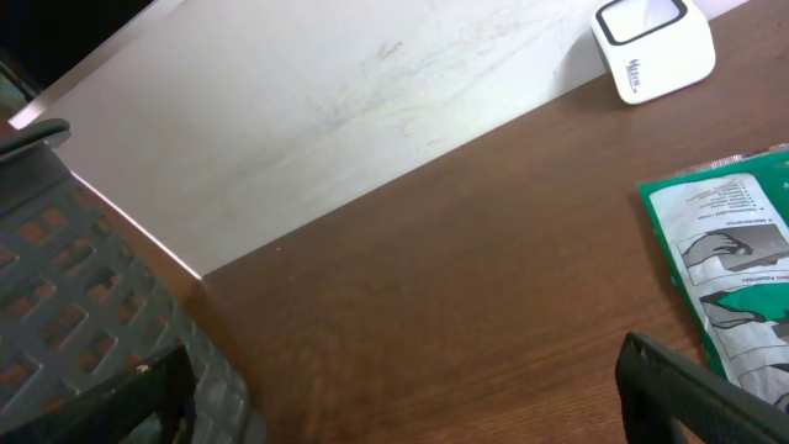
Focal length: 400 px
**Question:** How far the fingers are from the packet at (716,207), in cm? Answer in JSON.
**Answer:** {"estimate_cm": 27.7}

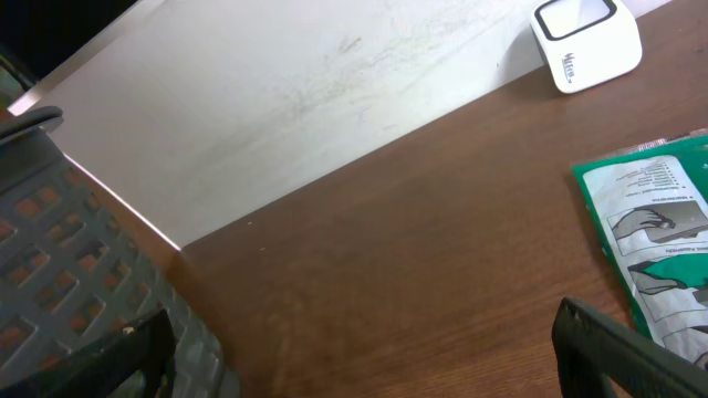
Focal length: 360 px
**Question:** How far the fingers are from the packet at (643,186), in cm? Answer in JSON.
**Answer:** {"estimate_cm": 27.6}

